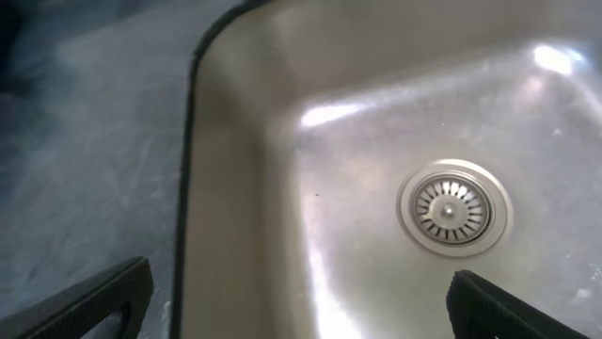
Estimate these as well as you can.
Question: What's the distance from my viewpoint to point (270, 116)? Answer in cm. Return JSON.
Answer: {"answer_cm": 41.6}

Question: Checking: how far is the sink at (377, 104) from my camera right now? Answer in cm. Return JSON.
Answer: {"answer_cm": 43.5}

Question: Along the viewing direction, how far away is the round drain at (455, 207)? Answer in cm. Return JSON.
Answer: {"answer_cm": 36.9}

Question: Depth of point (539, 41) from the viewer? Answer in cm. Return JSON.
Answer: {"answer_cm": 38.1}

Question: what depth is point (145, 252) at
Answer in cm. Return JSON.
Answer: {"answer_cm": 20.3}

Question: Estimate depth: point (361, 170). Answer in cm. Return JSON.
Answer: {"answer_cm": 40.8}

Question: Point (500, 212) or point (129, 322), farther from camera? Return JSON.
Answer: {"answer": "point (500, 212)"}

